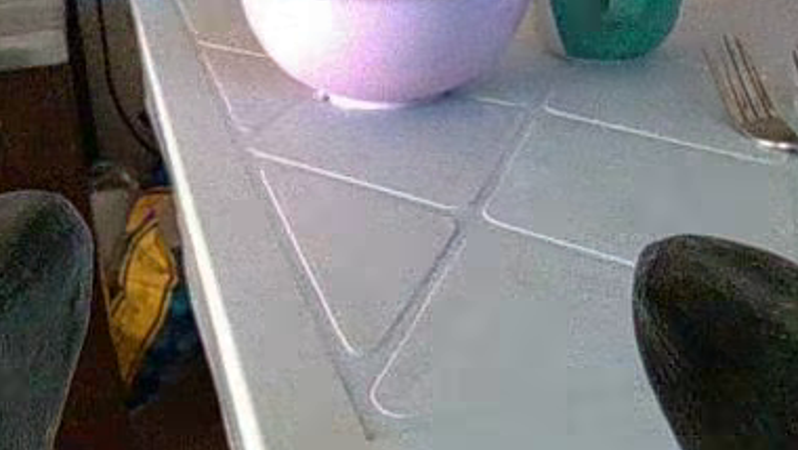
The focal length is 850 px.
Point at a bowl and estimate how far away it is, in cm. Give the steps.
Pixel: (379, 19)
Edges: (248, 18), (521, 18)
Apparent span = 521 - 248 = 273 px
Real span: about 11.9 cm
Distance from the camera = focal length * real span / apparent span = 850 * 11.9 / 273 = 37.1 cm
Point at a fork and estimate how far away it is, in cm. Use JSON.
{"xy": [744, 93], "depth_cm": 39.7}
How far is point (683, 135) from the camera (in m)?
0.361
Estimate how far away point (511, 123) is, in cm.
37.7
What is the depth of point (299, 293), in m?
0.266
